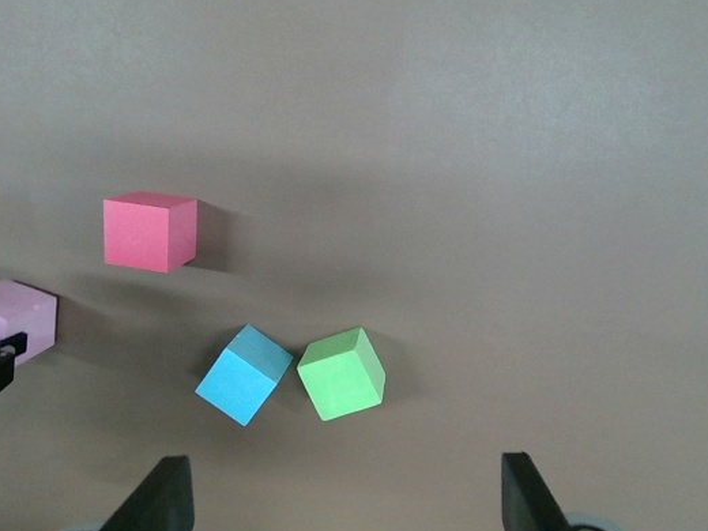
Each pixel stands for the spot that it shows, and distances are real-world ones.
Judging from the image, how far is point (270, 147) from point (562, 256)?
The distance separating point (270, 147) and point (562, 256) is roughly 293 mm.
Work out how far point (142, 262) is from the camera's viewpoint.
Measured from the camera, point (142, 262) is 479 mm away.
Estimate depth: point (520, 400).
From the viewpoint of this photo, point (520, 400) is 526 mm away.
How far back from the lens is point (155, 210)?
From the viewpoint of this photo, point (155, 210) is 466 mm away.
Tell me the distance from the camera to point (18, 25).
Point (18, 25) lies at roughly 502 mm from the camera.
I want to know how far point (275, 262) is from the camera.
Point (275, 262) is at a depth of 526 mm.
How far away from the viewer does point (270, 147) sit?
Relative to the camera, point (270, 147) sits at a depth of 498 mm.
